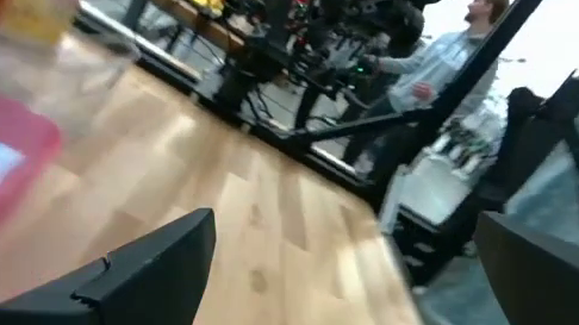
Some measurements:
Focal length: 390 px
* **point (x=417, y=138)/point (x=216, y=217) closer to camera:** point (x=216, y=217)
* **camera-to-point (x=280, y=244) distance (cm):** 49.5
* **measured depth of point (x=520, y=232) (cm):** 8.5
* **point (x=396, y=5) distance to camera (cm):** 48.6
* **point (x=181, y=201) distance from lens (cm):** 45.0
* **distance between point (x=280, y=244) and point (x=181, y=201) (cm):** 13.4
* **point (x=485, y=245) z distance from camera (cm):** 9.9
